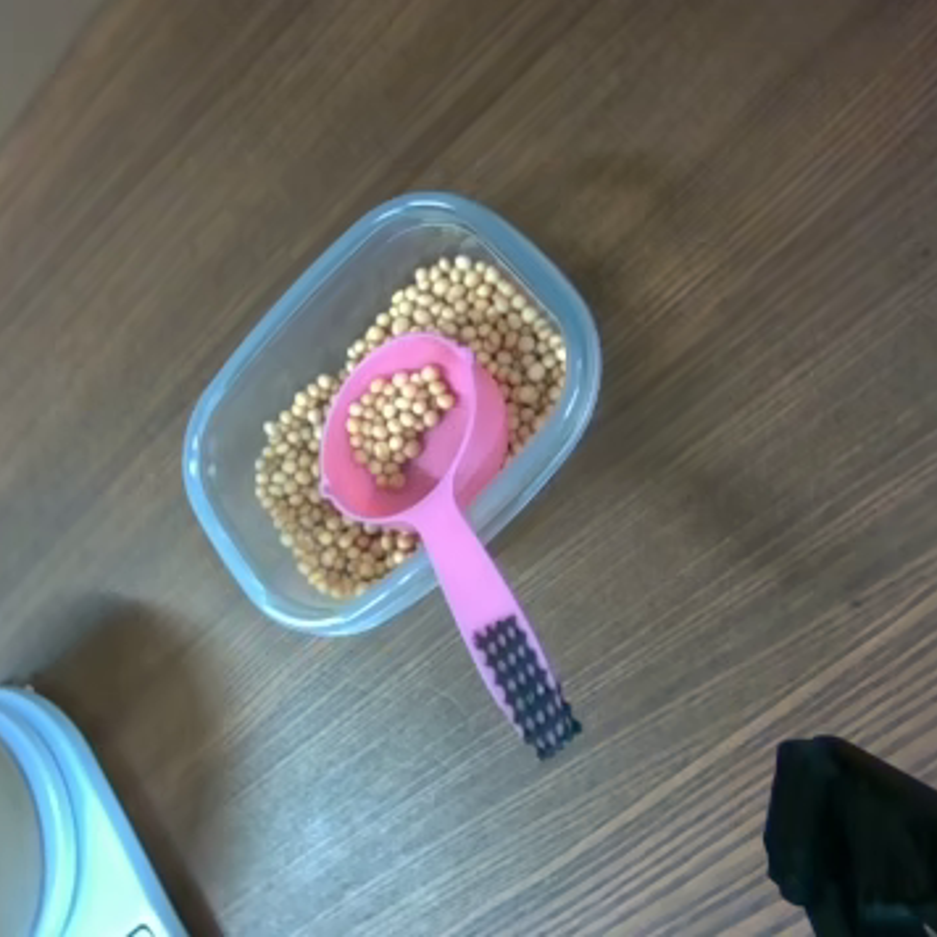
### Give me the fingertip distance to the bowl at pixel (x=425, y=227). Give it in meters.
0.250

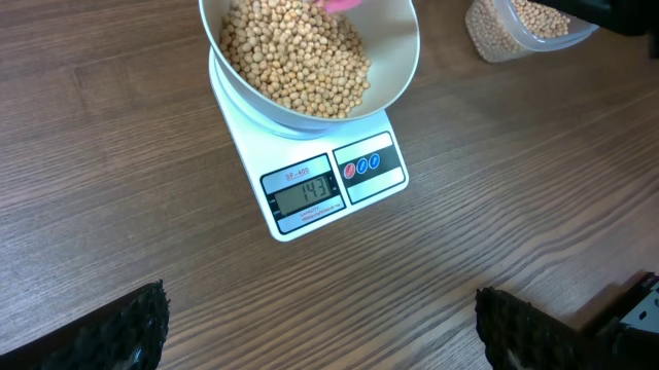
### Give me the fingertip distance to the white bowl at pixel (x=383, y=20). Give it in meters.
0.274

